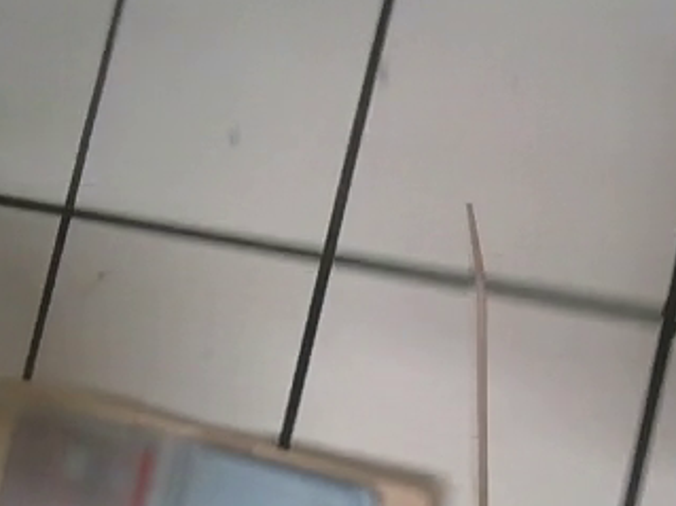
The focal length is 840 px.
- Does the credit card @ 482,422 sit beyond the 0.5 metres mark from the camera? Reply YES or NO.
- NO
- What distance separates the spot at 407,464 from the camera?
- Around 0.223 metres
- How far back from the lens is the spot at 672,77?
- Around 0.214 metres
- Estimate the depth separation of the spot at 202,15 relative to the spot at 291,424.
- Around 0.047 metres
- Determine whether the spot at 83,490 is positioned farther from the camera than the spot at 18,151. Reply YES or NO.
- NO
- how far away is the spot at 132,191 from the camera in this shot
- Around 0.286 metres
